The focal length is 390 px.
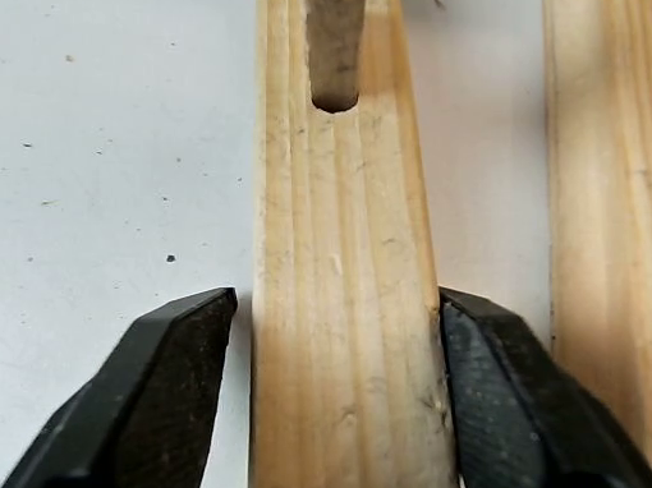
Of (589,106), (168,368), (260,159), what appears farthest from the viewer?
(589,106)

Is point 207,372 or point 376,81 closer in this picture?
point 207,372

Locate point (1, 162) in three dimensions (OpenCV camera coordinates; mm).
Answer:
(-92, -23, 111)

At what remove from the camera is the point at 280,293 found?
86 millimetres

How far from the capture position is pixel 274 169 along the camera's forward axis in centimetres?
9.6

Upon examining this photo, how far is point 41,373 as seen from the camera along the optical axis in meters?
0.096

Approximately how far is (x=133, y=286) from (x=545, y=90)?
15.3cm

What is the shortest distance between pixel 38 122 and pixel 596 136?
16.6 cm

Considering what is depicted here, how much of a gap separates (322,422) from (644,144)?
0.394 feet

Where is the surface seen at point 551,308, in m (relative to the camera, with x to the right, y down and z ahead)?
(0.072, 0.021, 0.124)

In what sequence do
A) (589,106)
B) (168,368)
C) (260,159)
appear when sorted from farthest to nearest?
1. (589,106)
2. (260,159)
3. (168,368)

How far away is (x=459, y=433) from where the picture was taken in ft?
0.240

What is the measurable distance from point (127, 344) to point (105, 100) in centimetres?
8.8

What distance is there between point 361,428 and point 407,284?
0.104 ft

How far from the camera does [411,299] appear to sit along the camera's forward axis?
0.084 m

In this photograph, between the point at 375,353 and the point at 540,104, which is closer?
the point at 375,353

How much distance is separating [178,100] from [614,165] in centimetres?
13.1

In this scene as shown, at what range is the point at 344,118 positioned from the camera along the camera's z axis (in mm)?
100

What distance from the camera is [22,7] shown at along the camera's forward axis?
0.127 meters

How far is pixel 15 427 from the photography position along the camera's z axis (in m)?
0.092

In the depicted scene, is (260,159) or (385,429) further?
(260,159)

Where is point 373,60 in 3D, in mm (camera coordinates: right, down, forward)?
(12, -47, 105)

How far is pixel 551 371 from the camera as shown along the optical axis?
6.1 centimetres
